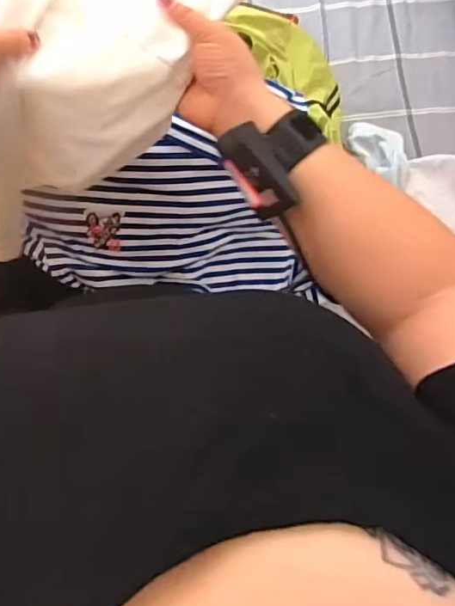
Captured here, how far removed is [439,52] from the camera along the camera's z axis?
1.087m

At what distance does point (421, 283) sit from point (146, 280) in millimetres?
481

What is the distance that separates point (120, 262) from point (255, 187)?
16.51 inches

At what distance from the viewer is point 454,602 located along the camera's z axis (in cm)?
18.5

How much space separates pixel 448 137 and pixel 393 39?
0.241 m

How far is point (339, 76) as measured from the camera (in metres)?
1.024

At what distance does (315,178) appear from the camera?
0.362 meters

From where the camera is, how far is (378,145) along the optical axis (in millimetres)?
970

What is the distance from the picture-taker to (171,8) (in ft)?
1.173

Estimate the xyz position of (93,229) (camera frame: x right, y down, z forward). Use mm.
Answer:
(-202, -115, 693)

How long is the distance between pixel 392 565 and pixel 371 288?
196 millimetres

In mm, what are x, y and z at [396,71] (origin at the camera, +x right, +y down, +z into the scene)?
(339, -495, 1064)

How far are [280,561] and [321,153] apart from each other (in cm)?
26.7

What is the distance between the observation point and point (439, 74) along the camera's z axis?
109.2cm

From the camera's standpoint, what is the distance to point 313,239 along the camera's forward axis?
0.372 m

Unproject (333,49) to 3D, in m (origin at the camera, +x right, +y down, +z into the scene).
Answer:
(0.221, -0.558, 1.063)

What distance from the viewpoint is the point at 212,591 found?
192mm

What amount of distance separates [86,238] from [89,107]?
1.154 ft
